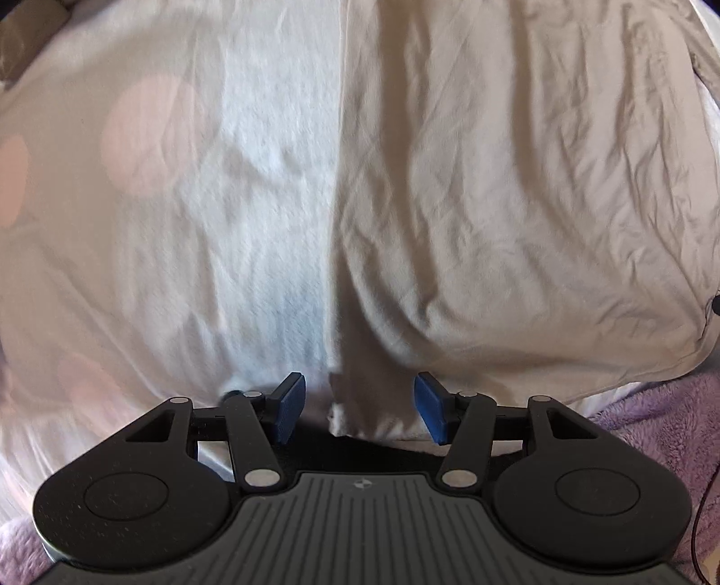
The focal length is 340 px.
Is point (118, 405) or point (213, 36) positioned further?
point (118, 405)

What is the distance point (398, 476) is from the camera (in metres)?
0.06

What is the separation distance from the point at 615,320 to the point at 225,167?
0.25 metres

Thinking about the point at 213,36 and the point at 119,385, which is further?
the point at 119,385

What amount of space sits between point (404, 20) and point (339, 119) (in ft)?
0.24

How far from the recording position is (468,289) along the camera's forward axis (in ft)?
0.55

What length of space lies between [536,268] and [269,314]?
0.476ft

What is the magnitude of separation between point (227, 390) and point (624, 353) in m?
0.26

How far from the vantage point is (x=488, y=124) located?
0.15 meters

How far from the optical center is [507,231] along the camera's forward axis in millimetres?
163

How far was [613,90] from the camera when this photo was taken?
0.15m

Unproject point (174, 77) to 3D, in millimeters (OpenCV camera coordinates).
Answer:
(-103, -124, 135)

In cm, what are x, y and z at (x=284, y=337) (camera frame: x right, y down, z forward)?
(-3.8, 1.9, 16.6)

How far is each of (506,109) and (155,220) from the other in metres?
0.20

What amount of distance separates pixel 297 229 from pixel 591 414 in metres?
0.24

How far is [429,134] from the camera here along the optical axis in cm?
15.2

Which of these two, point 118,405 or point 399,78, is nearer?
point 399,78

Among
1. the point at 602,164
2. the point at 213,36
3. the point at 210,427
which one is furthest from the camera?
the point at 602,164

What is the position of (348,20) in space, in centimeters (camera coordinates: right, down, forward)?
(-0.6, -14.8, 13.2)

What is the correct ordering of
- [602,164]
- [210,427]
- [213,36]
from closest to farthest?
[210,427] < [213,36] < [602,164]

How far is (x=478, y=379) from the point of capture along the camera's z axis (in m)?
0.18

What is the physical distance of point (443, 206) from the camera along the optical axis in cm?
16.0

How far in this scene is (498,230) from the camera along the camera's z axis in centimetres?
16.3
